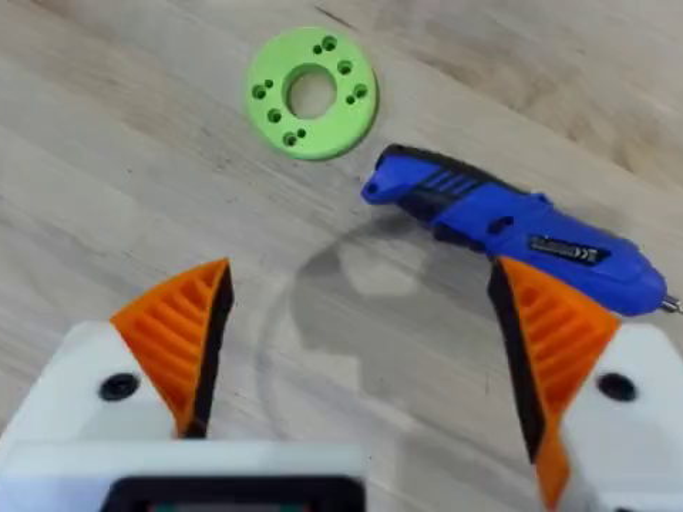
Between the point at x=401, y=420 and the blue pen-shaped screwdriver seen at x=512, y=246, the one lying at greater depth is the point at x=401, y=420.
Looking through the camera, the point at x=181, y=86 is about 0.38 m away.
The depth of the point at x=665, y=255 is 0.36 m.
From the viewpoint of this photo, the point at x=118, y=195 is 0.39 m away.
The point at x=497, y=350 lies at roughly 0.37 m from the camera.
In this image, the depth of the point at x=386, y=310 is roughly 0.37 m.
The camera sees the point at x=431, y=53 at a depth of 0.36 m.
